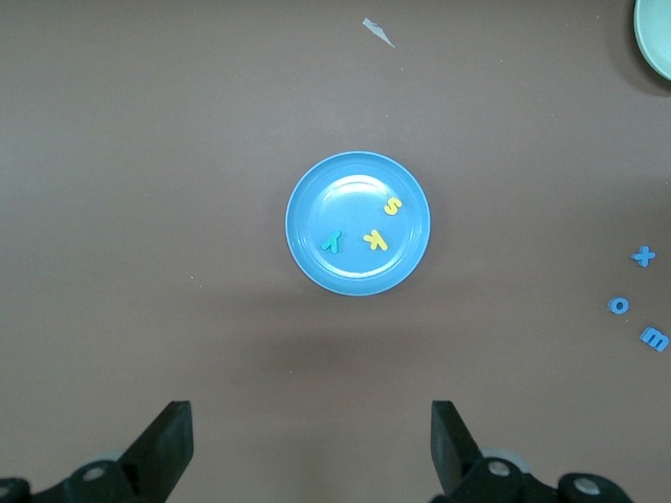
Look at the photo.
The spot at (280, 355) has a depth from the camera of 60.2 cm.
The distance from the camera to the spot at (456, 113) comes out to 55.8 cm.
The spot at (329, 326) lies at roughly 59.7 cm from the camera.
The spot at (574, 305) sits 59.2 cm from the camera.
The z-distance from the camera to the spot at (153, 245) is 58.2 cm.
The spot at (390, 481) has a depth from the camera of 62.7 cm.
